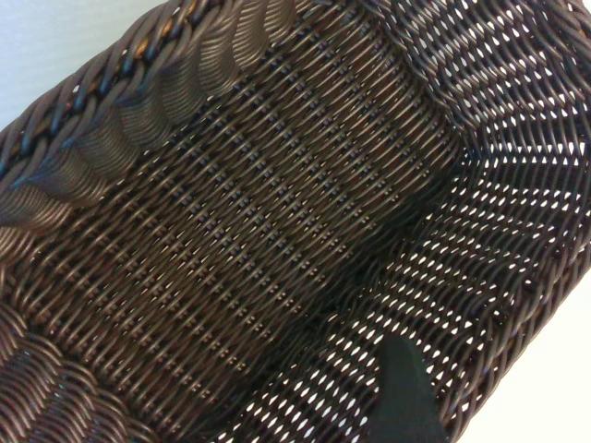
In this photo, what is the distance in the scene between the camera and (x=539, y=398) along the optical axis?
346 mm

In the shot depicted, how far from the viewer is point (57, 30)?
0.208 meters

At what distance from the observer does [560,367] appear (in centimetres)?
34.8

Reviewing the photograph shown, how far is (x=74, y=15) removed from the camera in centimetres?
21.0

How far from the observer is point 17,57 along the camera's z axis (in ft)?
0.676

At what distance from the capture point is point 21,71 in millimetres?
205

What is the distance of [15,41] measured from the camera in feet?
0.673
